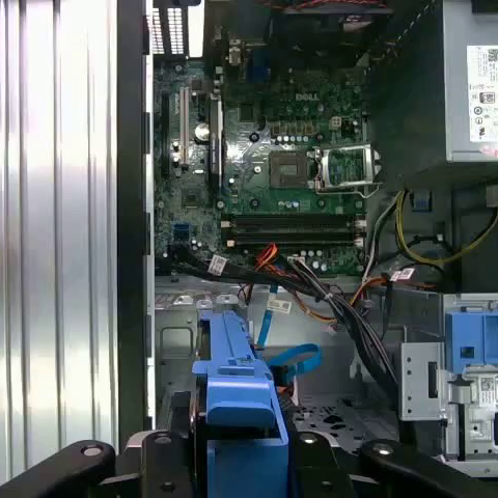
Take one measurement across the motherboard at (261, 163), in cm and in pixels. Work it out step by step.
True size ≈ 20.5 cm
Edges: (257, 253), (266, 73)
Apparent size = √((266 − 257)² + (253 − 73)²) = 180 px
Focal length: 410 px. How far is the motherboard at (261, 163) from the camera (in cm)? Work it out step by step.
Distance = focal length × true size / apparent size = 410 × 20.5 / 180 = 46.7 cm
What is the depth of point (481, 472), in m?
0.320
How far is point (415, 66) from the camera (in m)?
0.373
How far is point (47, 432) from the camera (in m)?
0.477
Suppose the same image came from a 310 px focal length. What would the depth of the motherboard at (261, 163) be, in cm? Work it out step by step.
Distance = focal length × true size / apparent size = 310 × 20.5 / 180 = 35.3 cm
